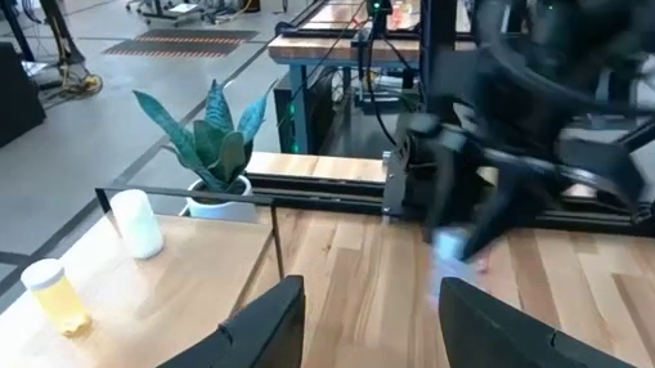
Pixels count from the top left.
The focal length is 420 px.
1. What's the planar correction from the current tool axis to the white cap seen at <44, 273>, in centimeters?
23.1 centimeters to the left / 8.2 centimeters down
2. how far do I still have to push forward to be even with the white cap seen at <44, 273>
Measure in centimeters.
roughly 17.7 centimeters
